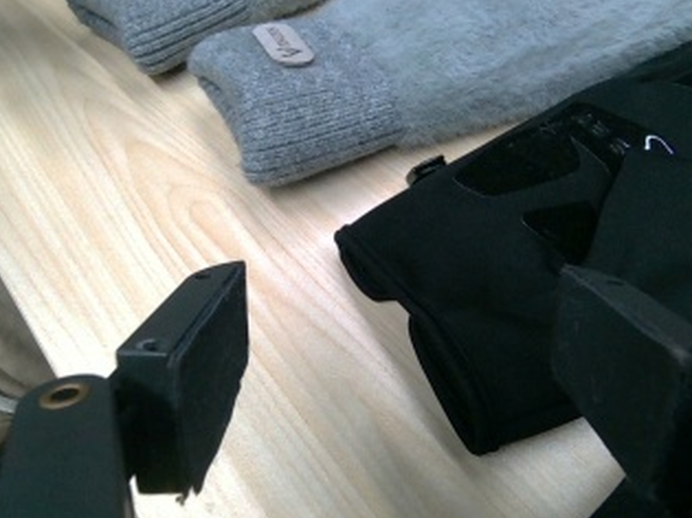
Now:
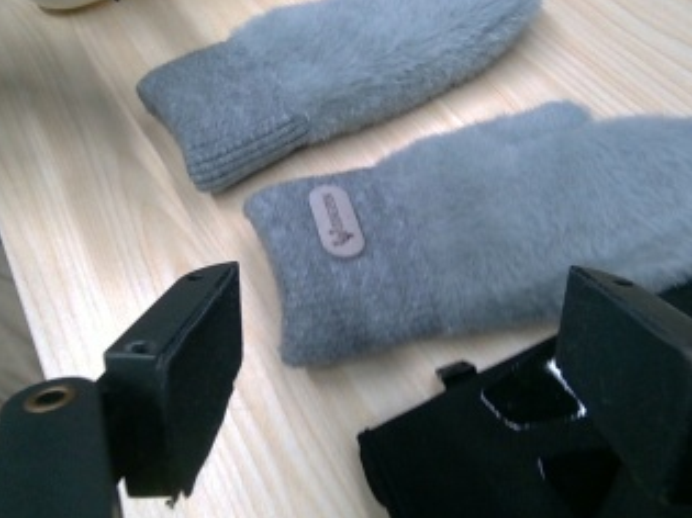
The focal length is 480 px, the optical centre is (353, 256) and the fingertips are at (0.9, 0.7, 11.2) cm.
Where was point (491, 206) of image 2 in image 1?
[433, 15]
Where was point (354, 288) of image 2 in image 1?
[309, 86]
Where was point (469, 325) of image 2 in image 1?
[430, 118]
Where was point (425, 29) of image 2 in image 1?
out of view
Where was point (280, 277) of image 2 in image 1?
[231, 84]
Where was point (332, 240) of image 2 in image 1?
[281, 54]
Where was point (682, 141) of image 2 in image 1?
out of view
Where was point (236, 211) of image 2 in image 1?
[184, 92]
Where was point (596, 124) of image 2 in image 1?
out of view
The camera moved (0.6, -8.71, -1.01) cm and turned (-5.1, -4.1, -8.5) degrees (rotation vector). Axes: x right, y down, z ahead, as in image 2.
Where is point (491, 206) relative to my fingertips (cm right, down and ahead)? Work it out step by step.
In image 1: (433, 15)
Lens distortion: small
With the camera's turn undone = (433, 15) rotated by (5.1, 4.1, 8.5) degrees = (514, -28)
Shift in y = -28 − 206 = -234 px
Pixels from centre = -28 − 256 = -284 px
Depth = (focal length × move down − pixels from centre × move ahead) ÷ shift = (480 × (-8.71) − (-284) × (-1.01)) ÷ (-234) = (-4180.8 − 286.84) ÷ (-234) = -4467.64 ÷ (-234) = 19.1 cm
Right of the camera = (x − centre x) × depth ÷ focal length = (491 − 353) × 19.1 ÷ 480 = 5.5 cm
Down from the camera = (y − centre y) × depth ÷ focal length = (206 − 256) × 19.1 ÷ 480 = -2.0 cm
From the fingertips = (right, down, depth) − fingertips = (5.5, -2.0, 19.1) − (0.9, 0.7, 11.2) = (4.6, -2.7, 7.9) cm
Would the fingertips close on that exact spot? no
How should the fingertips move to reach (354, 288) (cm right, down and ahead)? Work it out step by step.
In image 1: (309, 86)
Lens distortion: small
With the camera's turn undone = (309, 86) rotated by (5.1, 4.1, 8.5) degrees = (372, 34)
Shift in y = 34 − 288 = -254 px
Pixels from centre = 34 − 256 = -222 px
Depth = (focal length × move down − pixels from centre × move ahead) ÷ shift = (480 × (-8.71) − (-222) × (-1.01)) ÷ (-254) = (-4180.8 − 224.22) ÷ (-254) = -4405.02 ÷ (-254) = 17.3 cm
Right of the camera = (x − centre x) × depth ÷ focal length = (354 − 353) × 17.3 ÷ 480 = 0.0 cm
Down from the camera = (y − centre y) × depth ÷ focal length = (288 − 256) × 17.3 ÷ 480 = 1.2 cm
From the fingertips = (right, down, depth) − fingertips = (0.0, 1.2, 17.3) − (0.9, 0.7, 11.2) = (-0.9, 0.5, 6.1) cm
Would the fingertips close on that exact spot? no
